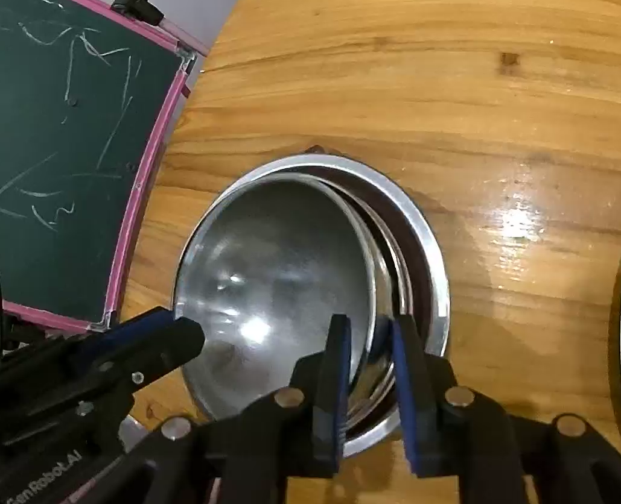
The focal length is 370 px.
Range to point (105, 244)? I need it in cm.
around 53.2 centimetres
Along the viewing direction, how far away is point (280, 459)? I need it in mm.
around 65 millimetres
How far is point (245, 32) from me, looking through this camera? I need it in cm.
around 32.3 centimetres
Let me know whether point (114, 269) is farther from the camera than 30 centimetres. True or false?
true
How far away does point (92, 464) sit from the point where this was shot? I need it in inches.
around 3.3 inches
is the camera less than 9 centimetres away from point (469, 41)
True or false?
false
